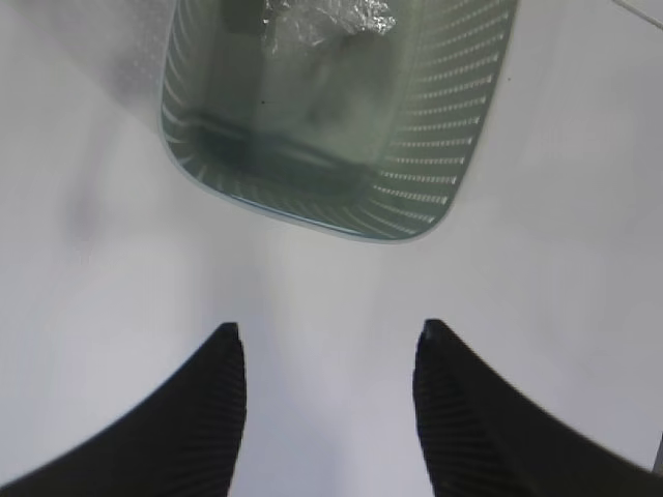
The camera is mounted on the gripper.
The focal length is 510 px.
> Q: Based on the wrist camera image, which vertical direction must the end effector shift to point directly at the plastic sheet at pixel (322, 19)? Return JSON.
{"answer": "up"}
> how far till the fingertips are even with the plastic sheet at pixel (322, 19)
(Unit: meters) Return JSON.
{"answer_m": 0.214}
